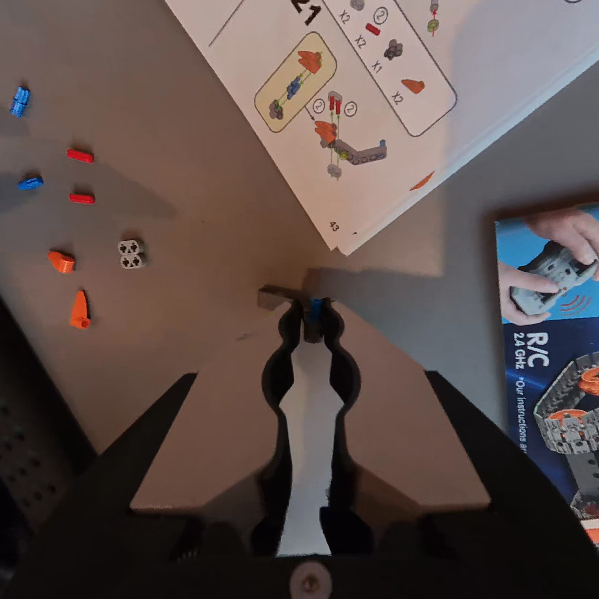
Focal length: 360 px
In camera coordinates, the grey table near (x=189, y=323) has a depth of 20 centimeters.
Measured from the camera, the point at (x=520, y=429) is 13 centimeters away.
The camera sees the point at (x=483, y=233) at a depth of 13 centimeters.
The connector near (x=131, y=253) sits 20 centimeters from the camera.
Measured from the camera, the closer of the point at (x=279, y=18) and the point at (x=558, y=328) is the point at (x=558, y=328).
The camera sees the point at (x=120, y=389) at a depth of 23 centimeters.
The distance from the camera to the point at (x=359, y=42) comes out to 14 centimeters.
